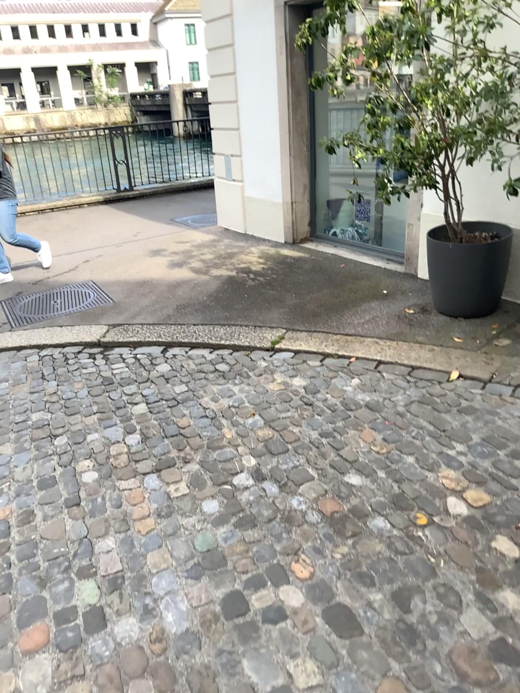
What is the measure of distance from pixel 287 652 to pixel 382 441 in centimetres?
122

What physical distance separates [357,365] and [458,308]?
0.82 m

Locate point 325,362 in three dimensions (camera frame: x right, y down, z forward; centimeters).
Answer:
(42, 15, 362)

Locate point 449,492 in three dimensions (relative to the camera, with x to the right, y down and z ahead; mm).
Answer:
(763, 616, 2307)

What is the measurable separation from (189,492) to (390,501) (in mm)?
847

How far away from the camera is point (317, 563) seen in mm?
2020

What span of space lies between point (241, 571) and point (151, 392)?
1641 mm

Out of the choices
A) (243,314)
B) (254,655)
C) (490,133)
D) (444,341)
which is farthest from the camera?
(243,314)

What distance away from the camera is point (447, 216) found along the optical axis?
3646 millimetres

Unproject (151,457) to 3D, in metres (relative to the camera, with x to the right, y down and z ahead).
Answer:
(-0.52, 0.57, 2.79)

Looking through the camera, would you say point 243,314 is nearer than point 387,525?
No

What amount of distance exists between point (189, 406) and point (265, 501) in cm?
101

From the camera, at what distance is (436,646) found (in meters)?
1.67

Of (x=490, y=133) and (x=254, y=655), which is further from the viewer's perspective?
(x=490, y=133)

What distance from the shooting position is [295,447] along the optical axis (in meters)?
2.75

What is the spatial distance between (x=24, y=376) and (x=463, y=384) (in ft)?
9.04

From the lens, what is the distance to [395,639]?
5.61 ft

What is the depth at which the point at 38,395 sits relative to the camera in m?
3.50

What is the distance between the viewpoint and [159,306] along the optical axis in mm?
4871

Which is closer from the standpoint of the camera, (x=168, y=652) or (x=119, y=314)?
(x=168, y=652)

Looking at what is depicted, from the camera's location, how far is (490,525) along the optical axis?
2.12 metres

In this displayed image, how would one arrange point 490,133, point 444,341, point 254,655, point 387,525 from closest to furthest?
1. point 254,655
2. point 387,525
3. point 490,133
4. point 444,341

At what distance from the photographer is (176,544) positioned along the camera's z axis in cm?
219
